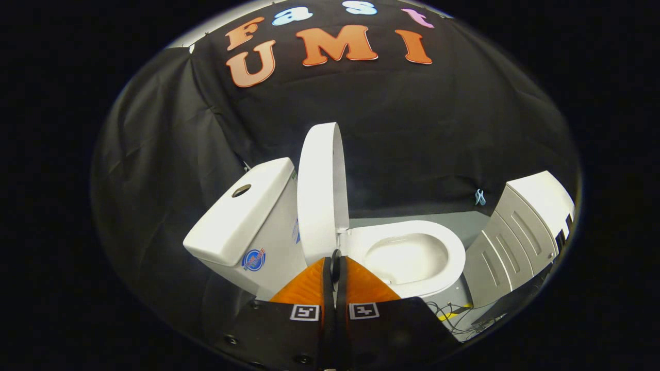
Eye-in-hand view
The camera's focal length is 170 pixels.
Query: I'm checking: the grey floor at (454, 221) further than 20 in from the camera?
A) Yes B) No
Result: A
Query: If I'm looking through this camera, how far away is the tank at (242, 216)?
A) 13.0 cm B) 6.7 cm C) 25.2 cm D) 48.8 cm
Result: C
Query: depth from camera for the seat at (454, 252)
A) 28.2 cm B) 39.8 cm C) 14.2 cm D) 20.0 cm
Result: B
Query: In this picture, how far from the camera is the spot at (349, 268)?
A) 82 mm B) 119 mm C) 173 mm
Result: B
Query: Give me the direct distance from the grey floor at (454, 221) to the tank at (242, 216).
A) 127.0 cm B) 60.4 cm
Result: A
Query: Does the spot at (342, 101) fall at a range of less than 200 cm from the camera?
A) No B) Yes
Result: B
